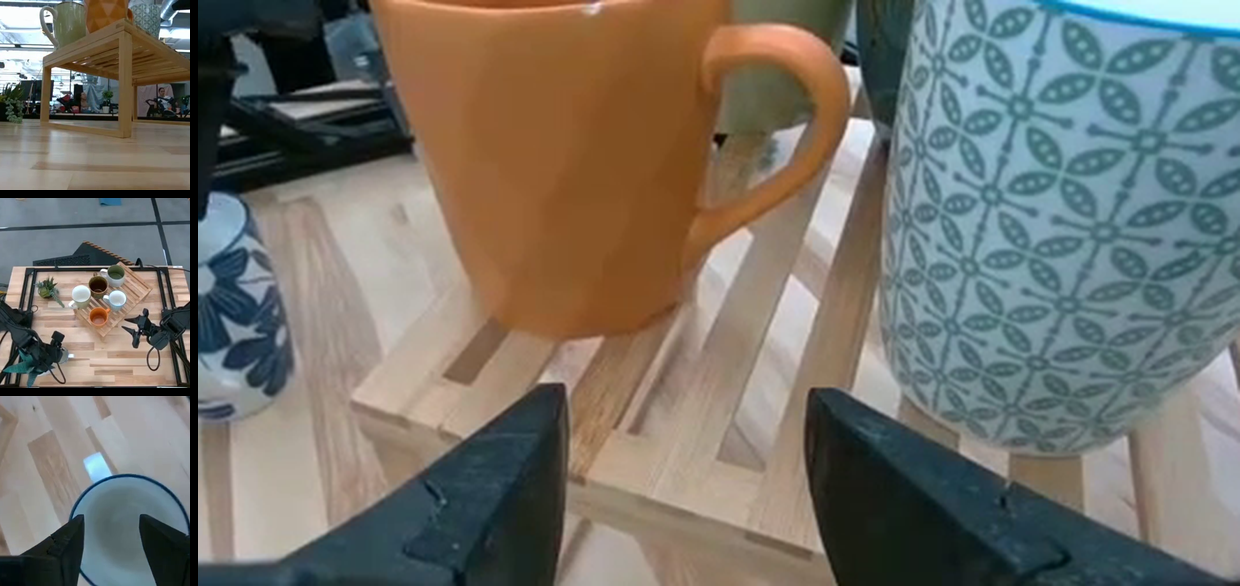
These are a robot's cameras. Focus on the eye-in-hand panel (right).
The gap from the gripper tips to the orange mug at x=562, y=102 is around 8.6 cm.
